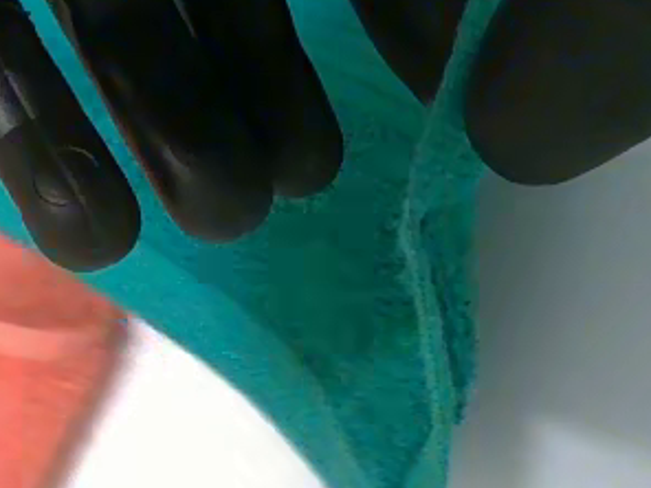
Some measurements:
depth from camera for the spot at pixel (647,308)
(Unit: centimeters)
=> About 18.9 centimeters from the camera.
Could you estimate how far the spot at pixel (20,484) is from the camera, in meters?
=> 0.234 meters from the camera.
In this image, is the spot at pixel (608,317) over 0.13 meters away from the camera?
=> Yes.
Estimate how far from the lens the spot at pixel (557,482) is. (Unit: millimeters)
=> I'd say 187 millimeters.
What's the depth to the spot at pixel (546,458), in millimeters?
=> The depth is 189 millimeters.
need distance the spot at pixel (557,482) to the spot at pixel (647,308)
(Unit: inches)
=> Just about 1.7 inches.
